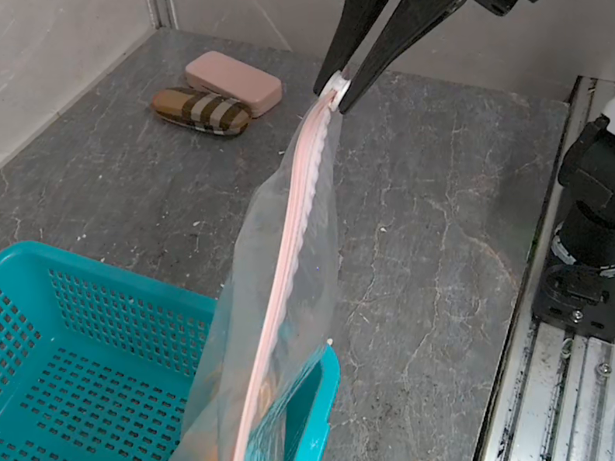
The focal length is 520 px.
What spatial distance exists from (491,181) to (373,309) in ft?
0.76

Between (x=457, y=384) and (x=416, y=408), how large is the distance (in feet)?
0.15

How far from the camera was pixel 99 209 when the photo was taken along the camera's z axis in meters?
0.66

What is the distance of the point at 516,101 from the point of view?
77.3cm

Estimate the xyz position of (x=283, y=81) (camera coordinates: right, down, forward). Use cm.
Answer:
(-4.5, -22.1, 83.8)

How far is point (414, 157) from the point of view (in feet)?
2.31

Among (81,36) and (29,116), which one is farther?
(81,36)

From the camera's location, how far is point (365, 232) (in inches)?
24.51

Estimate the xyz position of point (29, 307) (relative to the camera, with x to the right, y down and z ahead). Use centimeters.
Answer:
(-28.6, 7.4, 49.6)

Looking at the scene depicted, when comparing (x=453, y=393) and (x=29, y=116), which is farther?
(x=29, y=116)

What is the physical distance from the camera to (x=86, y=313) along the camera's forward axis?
1.615ft

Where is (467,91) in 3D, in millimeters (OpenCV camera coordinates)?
(221, -185, 792)

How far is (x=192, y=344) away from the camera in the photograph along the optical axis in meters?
0.46

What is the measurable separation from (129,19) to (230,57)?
8.70 inches

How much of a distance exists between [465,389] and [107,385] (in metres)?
0.34

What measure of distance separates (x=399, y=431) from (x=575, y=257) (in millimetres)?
249

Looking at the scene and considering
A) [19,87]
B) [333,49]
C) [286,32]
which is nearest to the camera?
[333,49]

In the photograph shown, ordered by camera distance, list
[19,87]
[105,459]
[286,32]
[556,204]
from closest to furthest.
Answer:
[105,459], [556,204], [19,87], [286,32]

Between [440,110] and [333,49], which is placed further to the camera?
[440,110]

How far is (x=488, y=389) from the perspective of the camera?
49.6cm

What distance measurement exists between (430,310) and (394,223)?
0.12 m

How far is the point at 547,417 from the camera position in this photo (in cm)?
48.0

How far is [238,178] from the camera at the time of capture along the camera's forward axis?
0.69 meters
